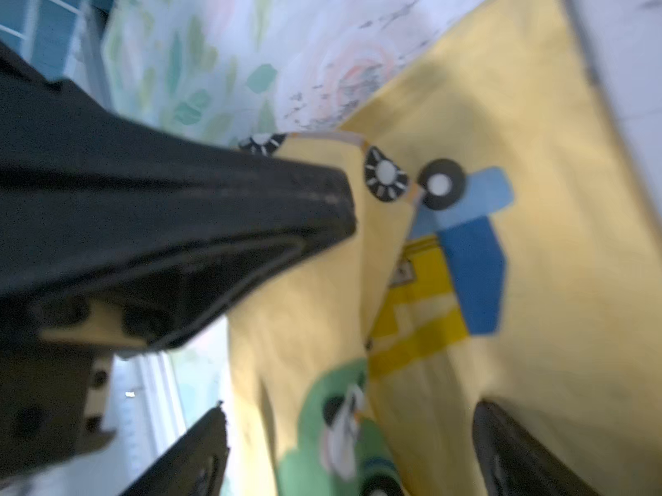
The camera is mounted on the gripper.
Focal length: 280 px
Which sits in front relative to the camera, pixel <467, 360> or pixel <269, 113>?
Pixel <467, 360>.
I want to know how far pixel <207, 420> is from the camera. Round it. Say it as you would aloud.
Three inches.
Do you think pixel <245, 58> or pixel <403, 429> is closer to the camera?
Pixel <403, 429>.
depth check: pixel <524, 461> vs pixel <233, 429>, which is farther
Pixel <233, 429>.
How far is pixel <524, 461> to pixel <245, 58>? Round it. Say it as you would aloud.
Nine inches.
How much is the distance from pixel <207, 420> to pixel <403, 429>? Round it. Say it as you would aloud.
Three inches.
